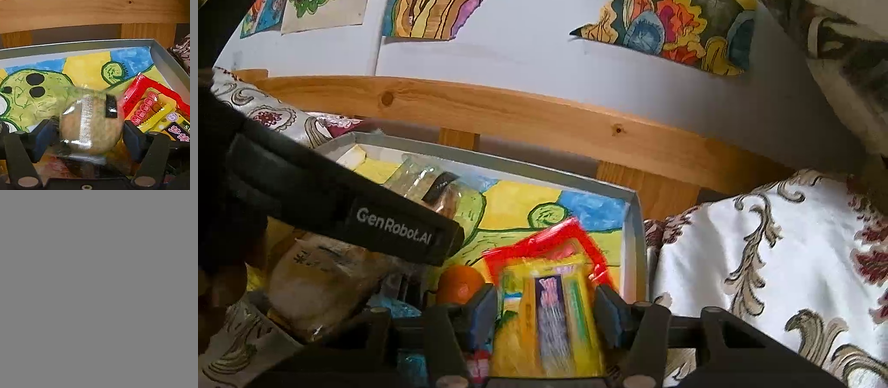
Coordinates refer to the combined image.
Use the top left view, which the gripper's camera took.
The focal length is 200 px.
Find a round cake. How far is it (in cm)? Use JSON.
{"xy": [91, 127], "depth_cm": 12.8}
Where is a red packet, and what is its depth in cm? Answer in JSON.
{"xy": [151, 103], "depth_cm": 22.2}
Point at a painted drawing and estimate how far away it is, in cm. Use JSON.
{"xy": [21, 90], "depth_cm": 24.5}
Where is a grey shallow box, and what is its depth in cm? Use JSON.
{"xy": [170, 63], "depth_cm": 26.5}
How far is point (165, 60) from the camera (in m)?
0.273
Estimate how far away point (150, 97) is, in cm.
22.7
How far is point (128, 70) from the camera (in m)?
0.282
